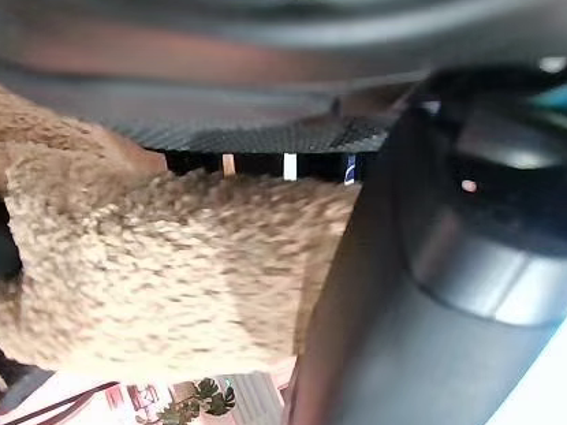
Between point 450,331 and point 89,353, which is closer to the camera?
point 450,331

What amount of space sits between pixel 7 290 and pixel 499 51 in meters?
0.123

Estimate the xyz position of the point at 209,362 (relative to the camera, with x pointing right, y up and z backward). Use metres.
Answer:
(-0.018, -0.037, -0.098)

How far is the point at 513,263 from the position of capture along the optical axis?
0.175 feet

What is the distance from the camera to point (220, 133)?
7.7 centimetres

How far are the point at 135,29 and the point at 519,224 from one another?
0.053 meters

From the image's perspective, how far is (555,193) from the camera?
0.057 meters

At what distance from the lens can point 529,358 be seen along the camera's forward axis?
0.203 feet

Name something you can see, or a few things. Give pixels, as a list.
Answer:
- cloth (131, 269)

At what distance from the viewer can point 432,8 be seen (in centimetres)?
5.0

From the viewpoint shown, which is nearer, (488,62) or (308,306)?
(488,62)

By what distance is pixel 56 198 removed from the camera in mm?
100

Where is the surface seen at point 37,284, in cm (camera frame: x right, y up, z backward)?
(-6.2, -1.8, -10.2)

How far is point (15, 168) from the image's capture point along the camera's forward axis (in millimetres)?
105

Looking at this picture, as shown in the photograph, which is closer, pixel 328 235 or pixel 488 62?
pixel 488 62

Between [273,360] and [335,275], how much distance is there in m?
0.037

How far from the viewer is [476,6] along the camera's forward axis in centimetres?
5.0
